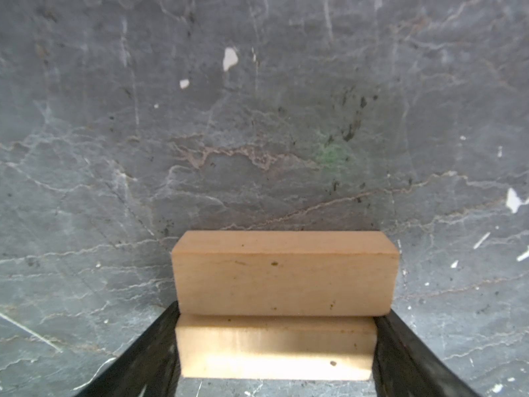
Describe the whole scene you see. You are looking at a dark grey surface with pale veins, brownish streaks and scattered white specks. Near the bottom, a plain tan object with straight edges sits between your dark gripper fingers. The rest of the surface is clear, apart from a faint greenish mark near the middle.
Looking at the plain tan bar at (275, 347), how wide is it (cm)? Around 2.3 cm.
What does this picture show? A plain tan block-like object sits between two dark gripper fingers at the bottom of the view, over a grey, marble-like surface.
